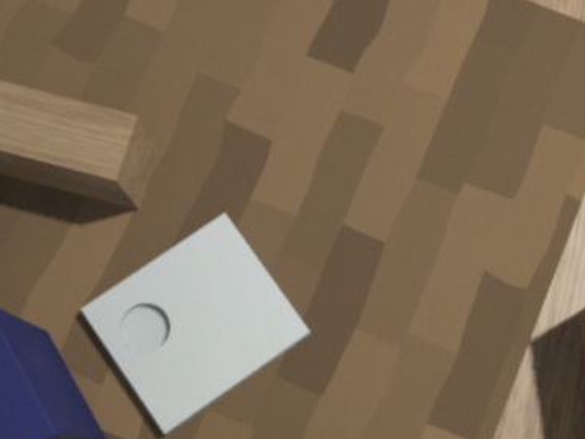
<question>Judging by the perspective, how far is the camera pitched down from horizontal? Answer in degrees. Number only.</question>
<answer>73</answer>
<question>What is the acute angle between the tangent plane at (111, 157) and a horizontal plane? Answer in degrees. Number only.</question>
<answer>0</answer>
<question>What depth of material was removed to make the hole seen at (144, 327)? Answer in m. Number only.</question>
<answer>0.005</answer>
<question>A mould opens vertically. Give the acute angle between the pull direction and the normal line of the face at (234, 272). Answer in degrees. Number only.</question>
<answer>0</answer>
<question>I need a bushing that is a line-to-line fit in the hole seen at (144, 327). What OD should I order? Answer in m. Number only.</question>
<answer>0.024</answer>
